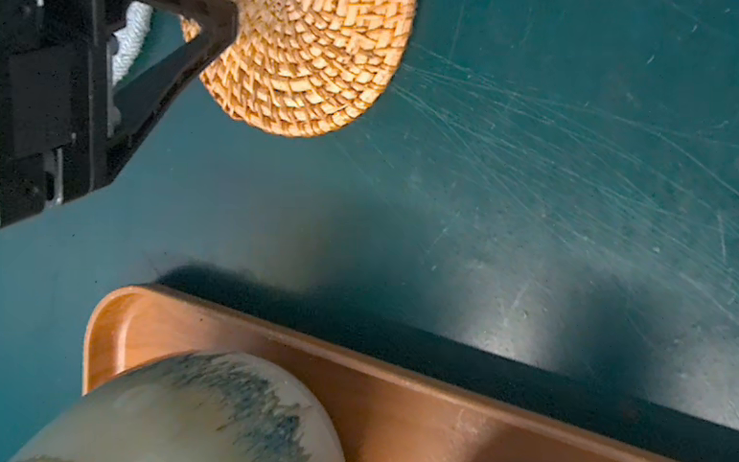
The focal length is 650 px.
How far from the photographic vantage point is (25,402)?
375 millimetres

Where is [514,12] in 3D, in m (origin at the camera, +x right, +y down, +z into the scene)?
(0.047, -0.067, 0.199)

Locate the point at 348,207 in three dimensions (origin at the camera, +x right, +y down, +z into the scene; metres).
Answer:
(-0.005, -0.010, 0.249)

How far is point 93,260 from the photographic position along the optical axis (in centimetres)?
33.0

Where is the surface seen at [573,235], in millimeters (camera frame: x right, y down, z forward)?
(67, 1, 203)

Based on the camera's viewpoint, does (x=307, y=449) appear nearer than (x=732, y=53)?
No

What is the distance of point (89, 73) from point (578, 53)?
135 mm

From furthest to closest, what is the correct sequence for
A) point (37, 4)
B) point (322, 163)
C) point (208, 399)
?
point (322, 163) > point (208, 399) > point (37, 4)

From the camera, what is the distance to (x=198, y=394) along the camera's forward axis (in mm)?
222

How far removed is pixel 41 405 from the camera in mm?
369

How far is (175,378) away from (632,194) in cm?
15.5

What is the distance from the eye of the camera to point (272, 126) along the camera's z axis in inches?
10.12

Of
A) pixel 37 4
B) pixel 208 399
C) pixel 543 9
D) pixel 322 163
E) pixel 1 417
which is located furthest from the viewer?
pixel 1 417

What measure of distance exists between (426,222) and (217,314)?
96 millimetres

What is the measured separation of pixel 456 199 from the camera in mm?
224

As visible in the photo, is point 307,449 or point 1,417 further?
point 1,417

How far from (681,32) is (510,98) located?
5.7 cm

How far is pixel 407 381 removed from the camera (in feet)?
0.773

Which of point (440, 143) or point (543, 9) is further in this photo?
point (440, 143)

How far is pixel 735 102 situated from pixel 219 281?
212 millimetres

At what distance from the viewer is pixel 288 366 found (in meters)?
0.275

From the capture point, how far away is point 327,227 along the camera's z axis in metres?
0.256

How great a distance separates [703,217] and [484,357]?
0.089 metres
